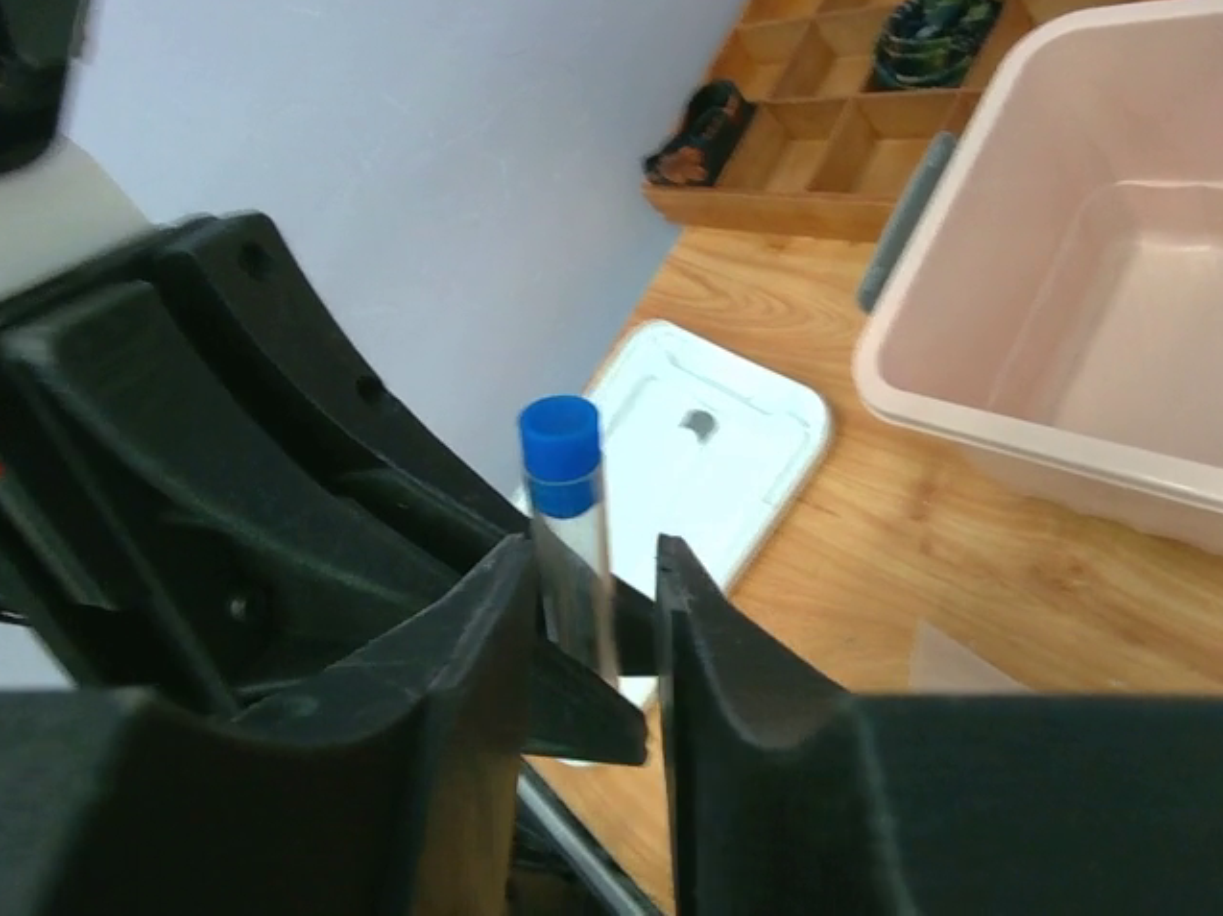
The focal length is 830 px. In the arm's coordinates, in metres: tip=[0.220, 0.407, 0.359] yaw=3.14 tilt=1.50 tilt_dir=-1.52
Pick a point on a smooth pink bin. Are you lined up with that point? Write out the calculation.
Smooth pink bin: pixel (1158, 325)
Spot straight below the gripper: (595, 558)
Offset right in the image ≈ 0.118 m
Offset up in the image ≈ 0.237 m
Image right, in the arm's axes = (cos(yaw), sin(yaw)) = (cos(3.14), sin(3.14)) = (-1.000, 0.002)
Image up, in the arm's axes = (-sin(yaw), cos(yaw)) = (-0.002, -1.000)
Move = offset right × image right + offset up × image up = 0.118 × (-1.000, 0.002) + 0.237 × (-0.002, -1.000) = (-0.118, -0.237) m
Target = tip + move = (0.220, 0.407) + (-0.118, -0.237) = (0.102, 0.170) m
Distance to move = √((-0.118)² + (-0.237)²) = 0.265 m
Lined up (within 0.02 m)? 0.265 ≥ 0.02, so no
